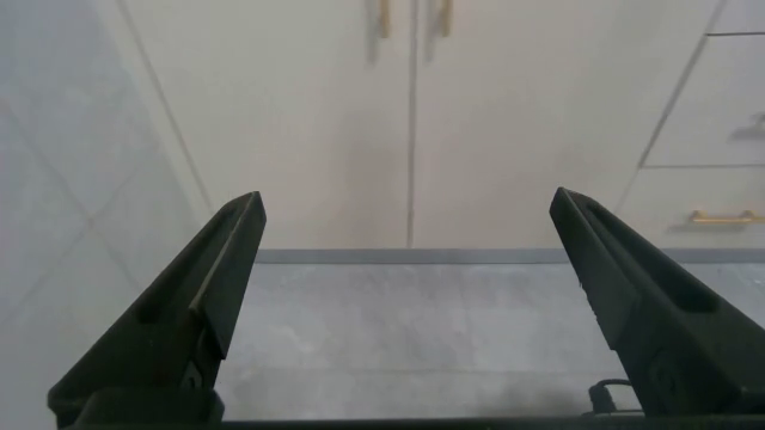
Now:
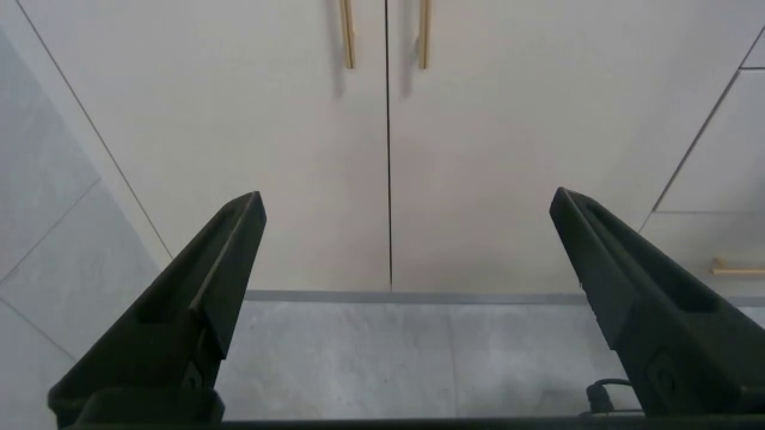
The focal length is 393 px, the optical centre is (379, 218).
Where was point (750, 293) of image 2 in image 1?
[729, 244]
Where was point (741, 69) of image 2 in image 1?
[708, 35]
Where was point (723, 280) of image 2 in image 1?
[704, 229]
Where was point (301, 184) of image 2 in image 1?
[336, 143]
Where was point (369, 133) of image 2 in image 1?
[397, 95]
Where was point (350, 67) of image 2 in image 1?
[384, 36]
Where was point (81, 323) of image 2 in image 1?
[147, 264]
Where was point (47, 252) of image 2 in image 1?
[124, 197]
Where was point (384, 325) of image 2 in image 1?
[402, 282]
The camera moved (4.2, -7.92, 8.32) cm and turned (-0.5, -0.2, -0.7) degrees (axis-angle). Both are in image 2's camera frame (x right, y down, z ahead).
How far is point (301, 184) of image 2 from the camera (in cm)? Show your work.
Match in image 1: (336, 143)
Lens distortion: small
Without the rotation = (336, 143) rotated by (0.5, 0.2, 0.7) degrees = (338, 139)
Disparity in y = 139 - 184 = -45 px
Pixels from centre = 139 - 218 = -79 px
Depth = (focal length * move down - pixels from centre * move ahead) / disparity = (393 * (-7.92) - (-79) * 8.32) / (-45) = (-3112.56 - (-657.28)) / (-45) = -2455.28 / (-45) = 54.6 cm
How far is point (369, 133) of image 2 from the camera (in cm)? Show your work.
Match in image 1: (397, 95)
Lens distortion: small
Without the rotation = (397, 95) rotated by (0.5, 0.2, 0.7) degrees = (400, 91)
Disparity in y = 91 - 133 = -42 px
Pixels from centre = 91 - 218 = -127 px
Depth = (focal length * move down - pixels from centre * move ahead) / disparity = (393 * (-7.92) - (-127) * 8.32) / (-42) = (-3112.56 - (-1056.64)) / (-42) = -2055.92 / (-42) = 49.0 cm
